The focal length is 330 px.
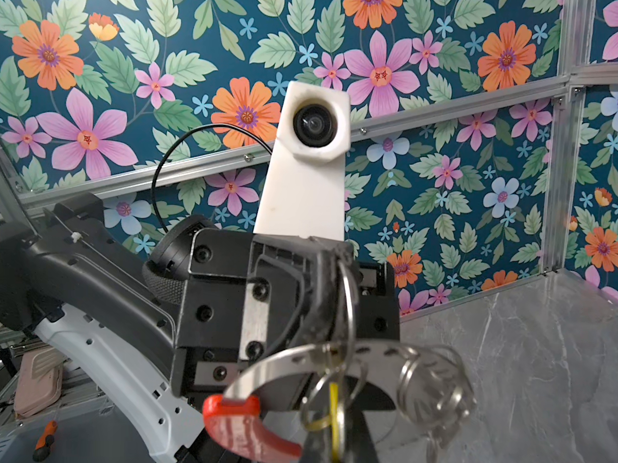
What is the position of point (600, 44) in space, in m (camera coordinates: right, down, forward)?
(0.534, -0.322, 0.569)

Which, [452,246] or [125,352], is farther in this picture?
[452,246]

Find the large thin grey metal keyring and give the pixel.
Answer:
(352,310)

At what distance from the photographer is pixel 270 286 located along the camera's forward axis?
0.485ft

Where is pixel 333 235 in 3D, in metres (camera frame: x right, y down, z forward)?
(0.014, 0.002, 0.168)

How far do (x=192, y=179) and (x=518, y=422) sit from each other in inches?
25.33

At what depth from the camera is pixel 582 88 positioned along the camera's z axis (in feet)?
2.000

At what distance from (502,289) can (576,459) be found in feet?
1.220

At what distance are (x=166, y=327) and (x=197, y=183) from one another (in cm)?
40.4

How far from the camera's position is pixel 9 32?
51.7cm

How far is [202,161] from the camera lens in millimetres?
583

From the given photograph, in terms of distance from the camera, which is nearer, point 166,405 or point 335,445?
point 335,445

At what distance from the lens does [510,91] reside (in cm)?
61.9

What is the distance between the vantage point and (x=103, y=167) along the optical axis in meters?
0.593

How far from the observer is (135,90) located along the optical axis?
561mm

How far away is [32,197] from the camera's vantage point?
1.854 ft

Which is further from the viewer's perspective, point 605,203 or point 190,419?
point 605,203

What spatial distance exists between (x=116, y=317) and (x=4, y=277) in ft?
0.370
